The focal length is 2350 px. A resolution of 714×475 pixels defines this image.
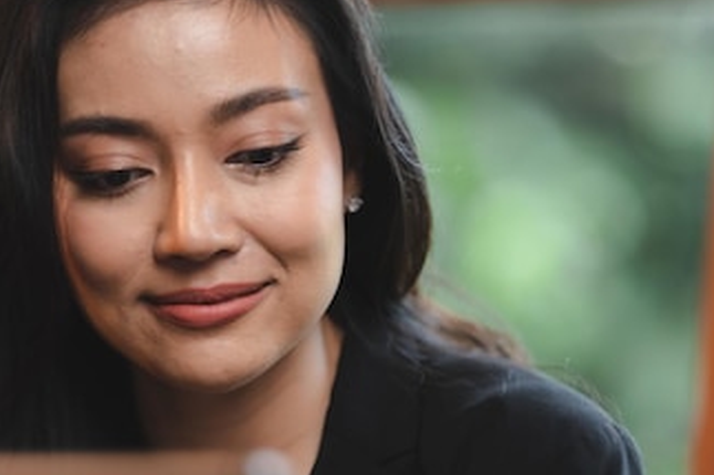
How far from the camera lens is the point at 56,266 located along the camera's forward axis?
7.49 feet

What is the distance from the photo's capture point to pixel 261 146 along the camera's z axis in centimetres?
210

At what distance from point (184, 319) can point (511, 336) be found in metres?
0.57

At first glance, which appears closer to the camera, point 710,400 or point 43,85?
point 43,85

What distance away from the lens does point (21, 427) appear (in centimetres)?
235

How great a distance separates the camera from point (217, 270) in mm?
2091

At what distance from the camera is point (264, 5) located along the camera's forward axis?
2.20 metres

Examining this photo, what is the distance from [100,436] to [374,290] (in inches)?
12.3

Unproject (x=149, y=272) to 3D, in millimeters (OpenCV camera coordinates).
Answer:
(-187, 32, 2113)

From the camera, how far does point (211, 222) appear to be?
2.07m

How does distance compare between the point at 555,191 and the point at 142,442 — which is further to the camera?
the point at 555,191

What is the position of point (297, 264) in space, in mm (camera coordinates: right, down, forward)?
(-54, 24, 2119)

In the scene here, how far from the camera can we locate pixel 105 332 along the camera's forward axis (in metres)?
2.18

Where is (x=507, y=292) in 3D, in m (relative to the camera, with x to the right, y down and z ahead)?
(0.22, 0.08, 3.44)

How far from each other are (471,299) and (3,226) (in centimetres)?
60

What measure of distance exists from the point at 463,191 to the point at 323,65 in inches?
50.2

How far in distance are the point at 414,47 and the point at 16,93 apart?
1411mm

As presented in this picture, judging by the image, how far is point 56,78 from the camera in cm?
219

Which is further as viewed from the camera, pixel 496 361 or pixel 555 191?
pixel 555 191

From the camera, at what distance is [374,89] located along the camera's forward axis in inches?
89.2

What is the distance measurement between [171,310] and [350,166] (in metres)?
0.27
